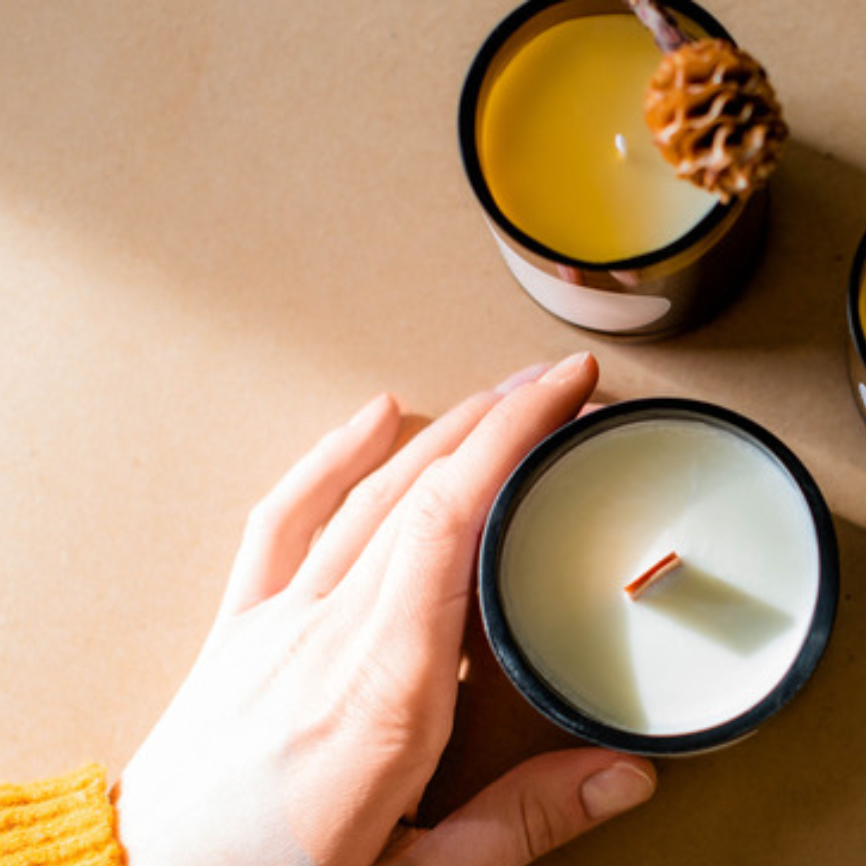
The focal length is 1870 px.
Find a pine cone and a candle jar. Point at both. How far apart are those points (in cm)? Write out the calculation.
Pine cone: at (716, 118), depth ≈ 38.3 cm
Candle jar: at (659, 576), depth ≈ 43.8 cm
Gap across the image ≈ 9.6 cm
Depth gap = 43.8 − 38.3 = 5.5 cm
Straight-line distance = √(gap across the image² + depth gap²) = √(9.6² + 5.5²) = 11.1 cm
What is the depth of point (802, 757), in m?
0.49
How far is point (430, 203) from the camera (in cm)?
50.3
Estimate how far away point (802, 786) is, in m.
0.49
